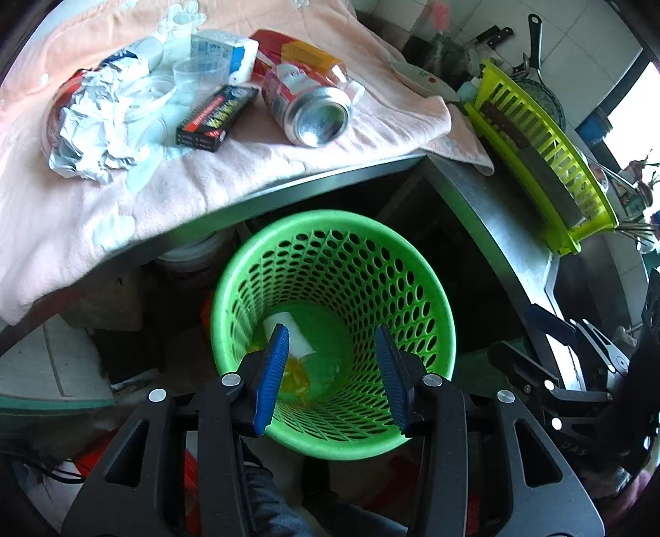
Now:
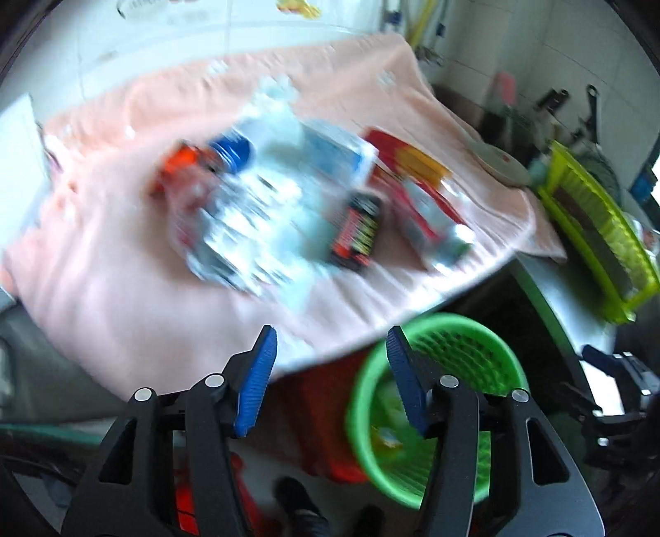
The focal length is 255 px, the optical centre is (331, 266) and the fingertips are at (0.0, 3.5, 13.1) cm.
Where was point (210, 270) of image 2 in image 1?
[63, 162]
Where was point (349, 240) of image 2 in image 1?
[204, 119]
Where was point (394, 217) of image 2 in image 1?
[264, 99]
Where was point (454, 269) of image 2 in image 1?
[331, 144]
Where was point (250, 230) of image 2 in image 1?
[95, 112]
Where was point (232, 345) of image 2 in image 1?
[70, 232]
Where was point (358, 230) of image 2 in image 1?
[217, 110]
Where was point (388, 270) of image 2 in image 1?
[246, 145]
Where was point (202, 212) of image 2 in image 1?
[63, 110]
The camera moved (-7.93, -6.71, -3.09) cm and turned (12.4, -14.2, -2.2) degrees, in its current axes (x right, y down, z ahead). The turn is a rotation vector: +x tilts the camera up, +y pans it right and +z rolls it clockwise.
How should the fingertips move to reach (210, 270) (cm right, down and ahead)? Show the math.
In image 1: (63, 162)
Lens distortion: too large to triangulate
Depth ≈ 19.5 cm
Right of the camera ≈ -10.1 cm
Down from the camera ≈ 0.3 cm
Offset = (right, down, depth) − fingertips = (-10.1, 0.3, 19.5) − (0.0, 3.5, 13.1) = (-10.1, -3.2, 6.4) cm
Between the fingers? no
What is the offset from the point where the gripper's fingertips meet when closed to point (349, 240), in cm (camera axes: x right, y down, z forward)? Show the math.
In image 1: (204, 119)
Lens distortion: too large to triangulate
Depth ≈ 26.0 cm
Right of the camera = (x − centre x) × depth / focal length = (349 − 331) × 26.0 / 255 = 1.8 cm
Down from the camera = (y − centre y) × depth / focal length = (240 − 266) × 26.0 / 255 = -2.7 cm
Offset = (right, down, depth) − fingertips = (1.8, -2.7, 26.0) − (0.0, 3.5, 13.1) = (1.8, -6.2, 12.9) cm
Between the fingers? no
